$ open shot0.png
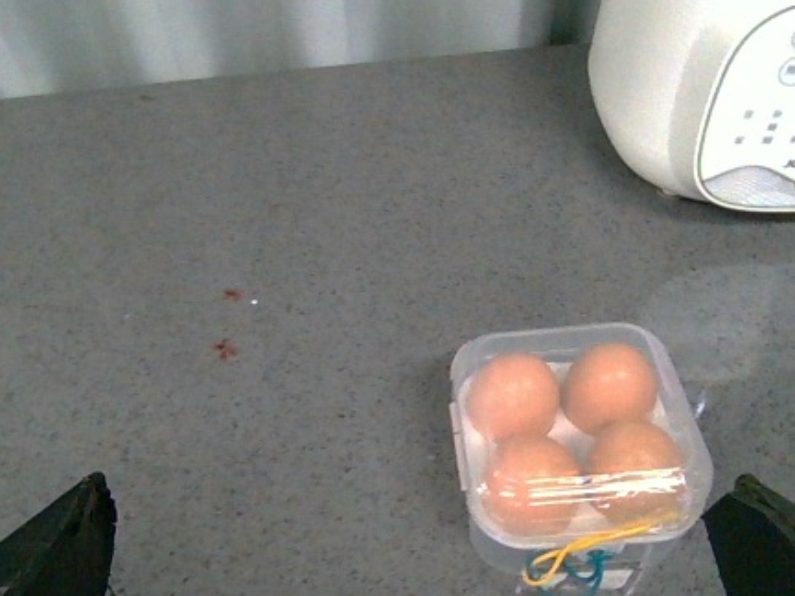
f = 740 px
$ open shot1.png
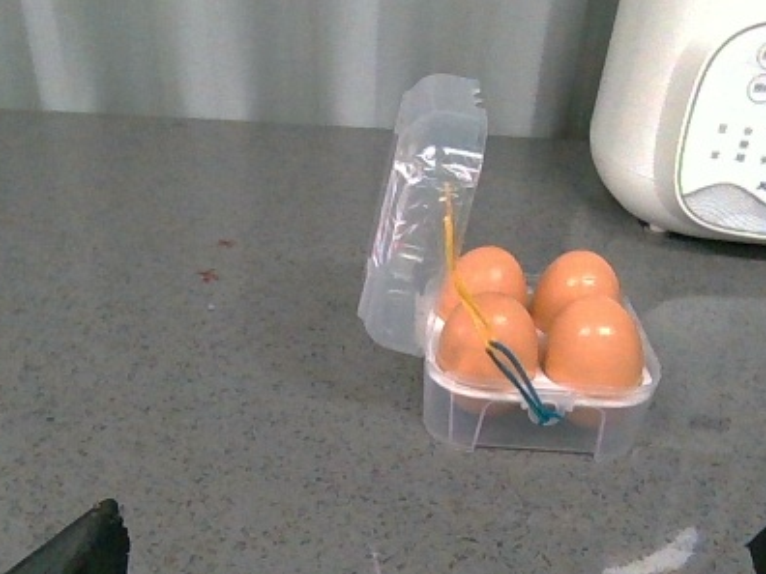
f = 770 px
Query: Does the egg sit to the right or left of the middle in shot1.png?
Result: right
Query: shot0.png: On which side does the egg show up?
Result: right
